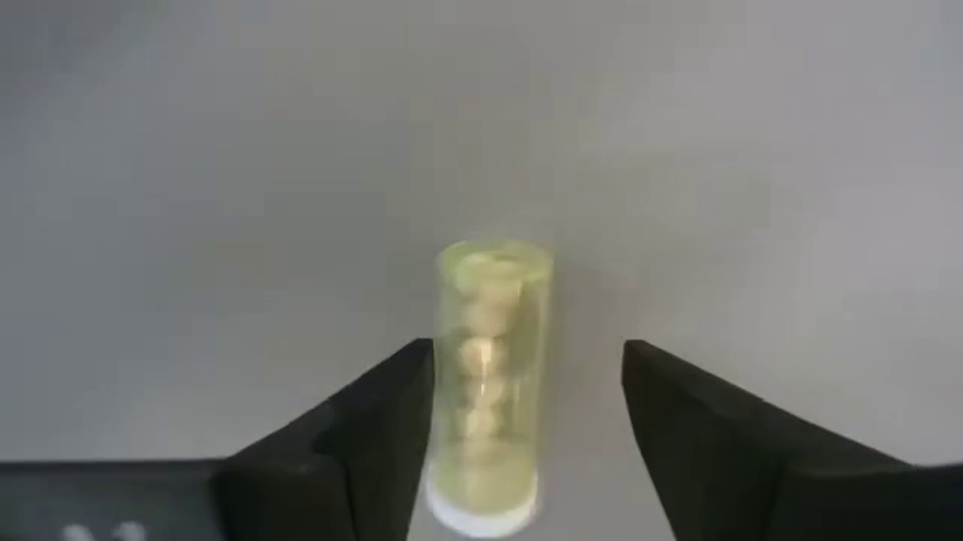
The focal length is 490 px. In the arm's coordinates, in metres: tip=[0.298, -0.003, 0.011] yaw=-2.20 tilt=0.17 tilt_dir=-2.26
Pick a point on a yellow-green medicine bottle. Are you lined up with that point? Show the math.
Yellow-green medicine bottle: pixel (489, 374)
Where the gripper would land: (520, 340)
Offset right in the image ≈ -0.008 m
Offset up in the image ≈ -0.007 m
Image right, in the arm's axes = (cos(yaw), sin(yaw)) = (cos(-2.20), sin(-2.20)) = (-0.589, -0.808)
Image up, in the arm's axes = (-sin(yaw), cos(yaw)) = (0.808, -0.589)
Move = offset right · image right + offset up · image up = -0.008 · (-0.589, -0.808) + (-0.007) · (0.808, -0.589) = (-0.001, 0.011) m
Target = tip + move = (0.298, -0.003) + (-0.001, 0.011) = (0.297, 0.008) m
Length of the move = √((-0.001)² + 0.011²) = 0.011 m
Lined up (within 0.02 m)? 0.011 < 0.02, so yes
